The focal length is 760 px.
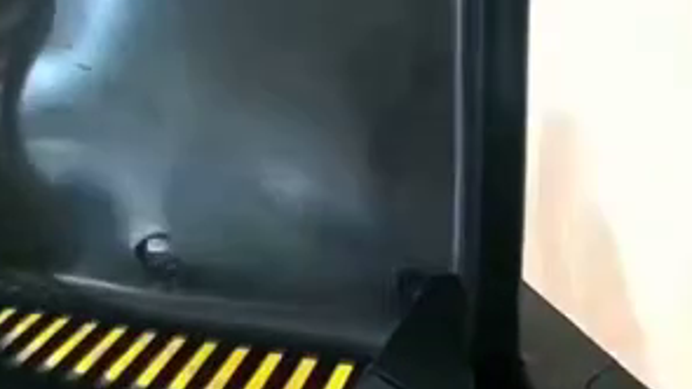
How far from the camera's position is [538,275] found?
0.316 m

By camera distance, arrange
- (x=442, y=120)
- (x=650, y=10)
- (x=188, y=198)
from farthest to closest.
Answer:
(x=650, y=10), (x=188, y=198), (x=442, y=120)

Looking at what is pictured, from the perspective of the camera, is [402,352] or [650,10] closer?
[402,352]

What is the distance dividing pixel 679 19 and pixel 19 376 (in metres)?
0.261

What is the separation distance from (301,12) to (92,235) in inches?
3.34

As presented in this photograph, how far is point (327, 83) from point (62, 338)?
0.298 ft

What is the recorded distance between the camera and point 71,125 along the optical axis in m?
0.203

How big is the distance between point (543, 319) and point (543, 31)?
23.8 cm

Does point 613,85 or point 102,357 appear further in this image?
point 613,85

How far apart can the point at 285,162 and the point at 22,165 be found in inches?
3.11

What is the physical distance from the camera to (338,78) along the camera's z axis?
17.3cm

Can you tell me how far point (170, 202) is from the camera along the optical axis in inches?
7.73

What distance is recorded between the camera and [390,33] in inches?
6.56

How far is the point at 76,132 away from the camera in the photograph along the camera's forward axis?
0.664ft

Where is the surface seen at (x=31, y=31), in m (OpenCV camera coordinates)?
(-0.082, -0.043, 0.202)

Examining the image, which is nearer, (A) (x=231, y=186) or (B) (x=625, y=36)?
(A) (x=231, y=186)

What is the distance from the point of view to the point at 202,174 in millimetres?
191

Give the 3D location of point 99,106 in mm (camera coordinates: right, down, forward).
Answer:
(-63, -23, 198)

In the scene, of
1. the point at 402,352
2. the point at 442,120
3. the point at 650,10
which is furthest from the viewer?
the point at 650,10

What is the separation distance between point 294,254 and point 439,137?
0.155ft

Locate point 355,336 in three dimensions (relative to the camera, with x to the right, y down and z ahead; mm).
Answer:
(3, 34, 182)

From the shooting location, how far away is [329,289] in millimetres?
185

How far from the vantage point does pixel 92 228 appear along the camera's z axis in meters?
0.206
